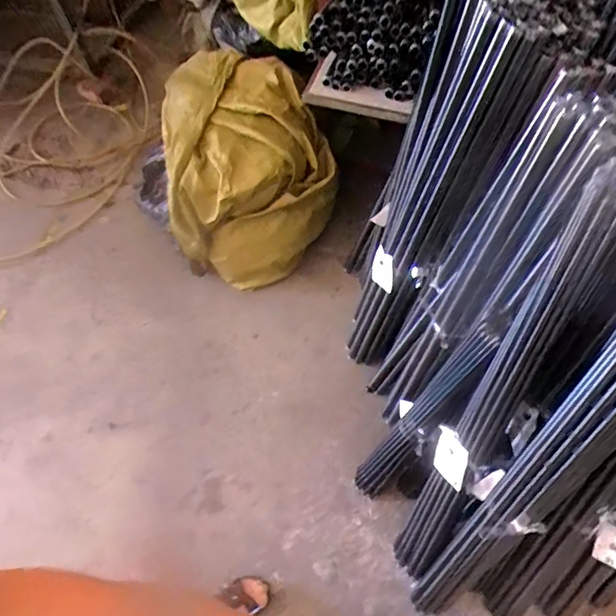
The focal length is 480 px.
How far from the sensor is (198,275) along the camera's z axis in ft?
4.628

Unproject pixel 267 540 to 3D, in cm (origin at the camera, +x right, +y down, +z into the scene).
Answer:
(-9.6, 55.6, 115.1)

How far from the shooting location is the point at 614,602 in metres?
1.051

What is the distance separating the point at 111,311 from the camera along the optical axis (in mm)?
1456

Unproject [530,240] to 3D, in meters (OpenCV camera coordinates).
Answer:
(0.354, -0.107, 0.765)

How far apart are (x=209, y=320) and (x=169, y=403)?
270mm

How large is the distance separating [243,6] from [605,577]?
1.569 meters

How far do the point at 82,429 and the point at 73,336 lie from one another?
0.980 ft

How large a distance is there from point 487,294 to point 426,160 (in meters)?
0.272

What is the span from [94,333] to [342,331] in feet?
2.381

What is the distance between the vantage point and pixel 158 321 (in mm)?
1447

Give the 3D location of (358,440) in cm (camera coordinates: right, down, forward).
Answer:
(12.9, 33.6, 122.2)

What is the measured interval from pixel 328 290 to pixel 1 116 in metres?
1.428

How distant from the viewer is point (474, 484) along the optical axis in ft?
2.871

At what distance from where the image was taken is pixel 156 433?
1.251m

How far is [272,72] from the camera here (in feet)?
4.341

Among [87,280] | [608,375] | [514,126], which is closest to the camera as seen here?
[608,375]

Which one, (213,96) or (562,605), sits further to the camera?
(213,96)

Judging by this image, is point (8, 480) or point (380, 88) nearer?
point (380, 88)

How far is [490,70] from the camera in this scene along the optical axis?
712 millimetres

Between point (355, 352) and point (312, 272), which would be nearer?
point (355, 352)

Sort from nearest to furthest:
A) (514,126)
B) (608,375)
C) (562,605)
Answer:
(608,375) < (514,126) < (562,605)

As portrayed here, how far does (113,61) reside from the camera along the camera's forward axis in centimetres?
152.3
